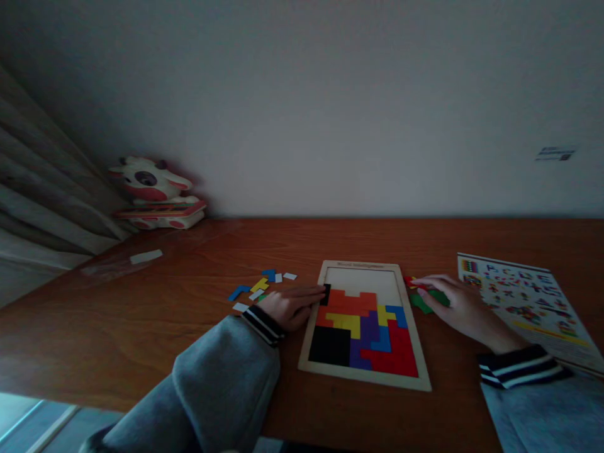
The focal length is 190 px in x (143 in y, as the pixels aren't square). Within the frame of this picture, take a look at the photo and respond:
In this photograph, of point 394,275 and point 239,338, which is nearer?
point 239,338

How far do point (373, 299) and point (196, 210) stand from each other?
0.661 metres

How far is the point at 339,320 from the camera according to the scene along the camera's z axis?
337 mm

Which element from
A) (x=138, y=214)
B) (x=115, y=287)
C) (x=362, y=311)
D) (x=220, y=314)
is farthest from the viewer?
(x=138, y=214)

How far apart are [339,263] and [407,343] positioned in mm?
226

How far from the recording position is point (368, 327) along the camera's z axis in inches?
12.55

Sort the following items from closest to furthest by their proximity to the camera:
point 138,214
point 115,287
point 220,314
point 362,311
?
1. point 362,311
2. point 220,314
3. point 115,287
4. point 138,214

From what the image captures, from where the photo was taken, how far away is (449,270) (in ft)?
1.342

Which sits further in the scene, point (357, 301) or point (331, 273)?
point (331, 273)

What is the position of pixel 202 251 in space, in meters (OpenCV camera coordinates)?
(-0.282, 0.096, 0.590)

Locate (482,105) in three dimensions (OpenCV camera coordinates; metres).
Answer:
(1.110, -0.982, 1.084)

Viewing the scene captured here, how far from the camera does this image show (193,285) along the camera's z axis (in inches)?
18.60

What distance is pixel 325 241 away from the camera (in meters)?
0.556

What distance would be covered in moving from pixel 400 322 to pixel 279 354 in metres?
0.203

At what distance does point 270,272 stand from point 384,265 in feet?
0.876

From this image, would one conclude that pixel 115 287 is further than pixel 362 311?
Yes

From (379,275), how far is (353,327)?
0.490 feet

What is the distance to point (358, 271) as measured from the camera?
1.425ft

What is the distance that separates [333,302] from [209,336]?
20.8 centimetres

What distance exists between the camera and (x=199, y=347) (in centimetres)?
28.3

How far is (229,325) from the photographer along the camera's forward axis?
29.7 centimetres

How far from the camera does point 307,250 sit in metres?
0.533

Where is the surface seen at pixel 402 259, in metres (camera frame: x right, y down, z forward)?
(0.248, 0.106, 0.455)
